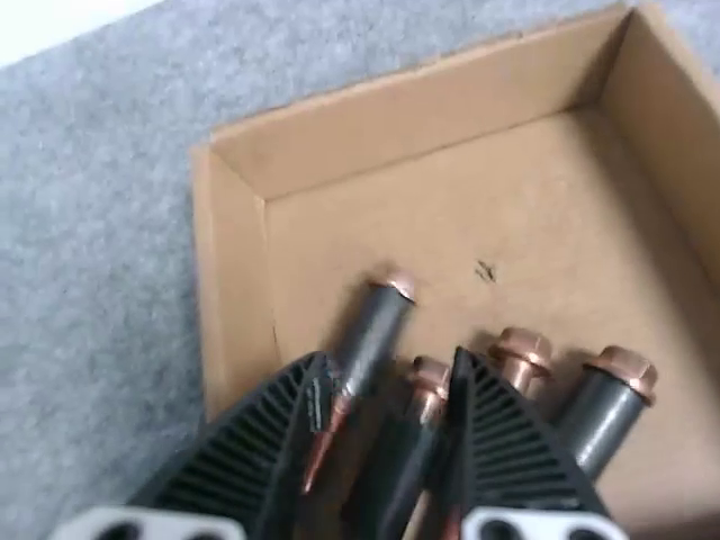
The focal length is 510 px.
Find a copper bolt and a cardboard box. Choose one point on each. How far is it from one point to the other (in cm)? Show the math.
Copper bolt: pixel (523, 351), depth ≈ 14.3 cm
Cardboard box: pixel (548, 154), depth ≈ 18.8 cm
Gap in the image plane ≈ 6.9 cm
Depth gap = 18.8 - 14.3 = 4.5 cm
Straight-line distance = sqrt(gap in the image plane^2 + depth gap^2) = sqrt(6.9^2 + 4.5^2) = 8.2 cm
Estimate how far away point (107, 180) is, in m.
0.229
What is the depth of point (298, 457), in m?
0.097
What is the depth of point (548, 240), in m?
0.174
